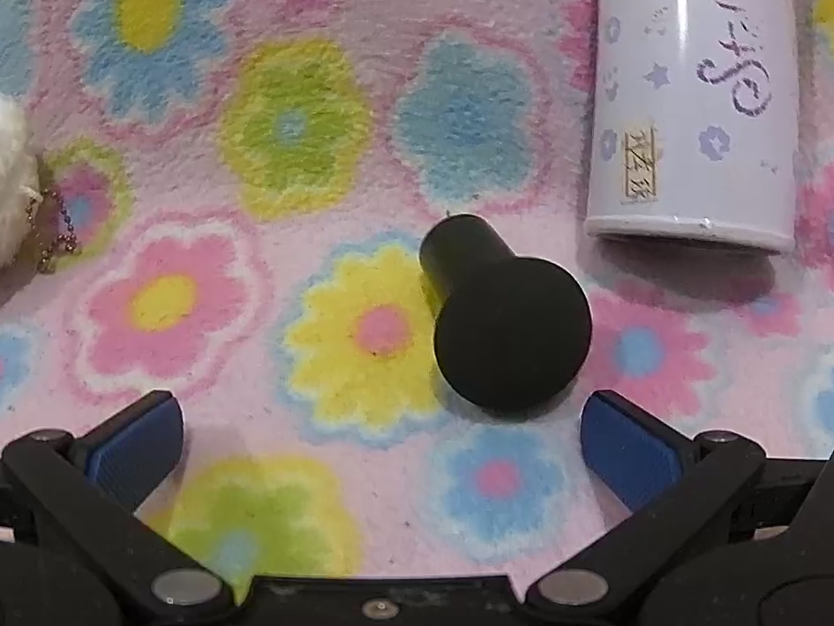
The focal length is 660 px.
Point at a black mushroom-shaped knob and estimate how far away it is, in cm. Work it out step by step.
Position in the image: (500, 319)
Edges: (451, 388), (530, 257)
Apparent span = sqrt((530 - 451)^2 + (388 - 257)^2) = 153 px
True span ≈ 3.5 cm
Depth = focal length * true span / apparent span = 660 * 3.5 / 153 = 15.1 cm
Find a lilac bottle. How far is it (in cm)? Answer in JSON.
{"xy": [695, 10], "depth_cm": 15.3}
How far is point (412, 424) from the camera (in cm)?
15.2
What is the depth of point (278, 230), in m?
0.208
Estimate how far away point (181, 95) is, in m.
0.212
